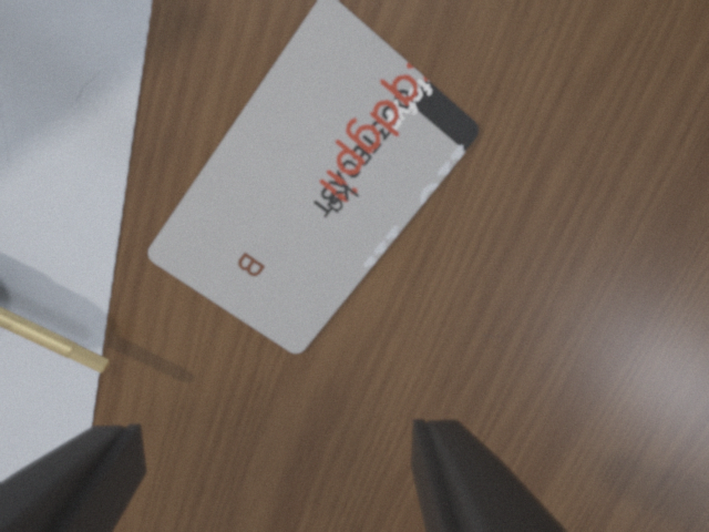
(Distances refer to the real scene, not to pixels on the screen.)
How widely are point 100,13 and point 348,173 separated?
0.073 meters

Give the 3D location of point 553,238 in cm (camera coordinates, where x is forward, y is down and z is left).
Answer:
(14.0, -0.8, -5.9)

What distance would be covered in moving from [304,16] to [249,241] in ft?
0.199

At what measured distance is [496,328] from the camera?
0.485ft

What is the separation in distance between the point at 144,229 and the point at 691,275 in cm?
16.5

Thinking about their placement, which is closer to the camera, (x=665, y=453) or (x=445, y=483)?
(x=445, y=483)

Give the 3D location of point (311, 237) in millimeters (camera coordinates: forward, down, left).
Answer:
(135, -8, 12)

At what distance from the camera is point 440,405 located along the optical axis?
0.509 ft

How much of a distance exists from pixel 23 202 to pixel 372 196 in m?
0.095

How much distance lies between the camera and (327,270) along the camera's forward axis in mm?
139

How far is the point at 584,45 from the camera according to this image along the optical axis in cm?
12.5

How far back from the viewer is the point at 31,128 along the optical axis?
123 millimetres

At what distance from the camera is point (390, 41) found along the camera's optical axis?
122 millimetres

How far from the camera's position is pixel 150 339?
143 millimetres

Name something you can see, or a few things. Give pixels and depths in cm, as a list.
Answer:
- card (314, 180): 13.1 cm

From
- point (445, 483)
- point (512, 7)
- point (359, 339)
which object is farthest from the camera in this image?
point (359, 339)

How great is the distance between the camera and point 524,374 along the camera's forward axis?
0.153 m

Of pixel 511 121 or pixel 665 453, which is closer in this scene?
pixel 511 121
